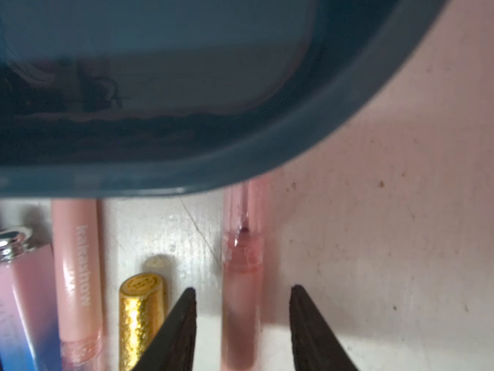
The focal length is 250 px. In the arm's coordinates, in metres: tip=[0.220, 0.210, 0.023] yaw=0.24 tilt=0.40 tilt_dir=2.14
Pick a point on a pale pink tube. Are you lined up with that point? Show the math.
Pale pink tube: at (74, 213)
Spot straight below the gripper: (254, 287)
Gap right in the picture ≈ -0.078 m
Gap up in the picture ≈ 0.027 m
Picture right, in the arm's axes = (cos(yaw), sin(yaw)) = (cos(0.24), sin(0.24)) = (0.971, 0.238)
Picture up, in the arm's axes = (-sin(yaw), cos(yaw)) = (-0.238, 0.971)
Move = gap right × picture right + gap up × picture up = -0.078 × (0.971, 0.238) + 0.027 × (-0.238, 0.971) = (-0.082, 0.008) m
Target = tip + move = (0.220, 0.210) + (-0.082, 0.008) = (0.138, 0.218) m
Length of the move = √((-0.082)² + 0.008²) = 0.082 m
Lined up (within 0.02 m)? 0.082 ≥ 0.02, so no
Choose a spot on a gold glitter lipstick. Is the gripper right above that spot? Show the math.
Gold glitter lipstick: at (142, 289)
Spot straight below the gripper: (254, 287)
Gap right in the picture ≈ -0.048 m
Gap up in the picture ≈ -0.004 m
Picture right, in the arm's axes = (cos(yaw), sin(yaw)) = (cos(0.24), sin(0.24)) = (0.971, 0.238)
Picture up, in the arm's axes = (-sin(yaw), cos(yaw)) = (-0.238, 0.971)
Move = gap right × picture right + gap up × picture up = -0.048 × (0.971, 0.238) + (-0.004) × (-0.238, 0.971) = (-0.046, -0.015) m
Target = tip + move = (0.220, 0.210) + (-0.046, -0.015) = (0.174, 0.195) m
Length of the move = √((-0.046)² + (-0.015)²) = 0.048 m
Lined up (within 0.02 m)? 0.048 ≥ 0.02, so no
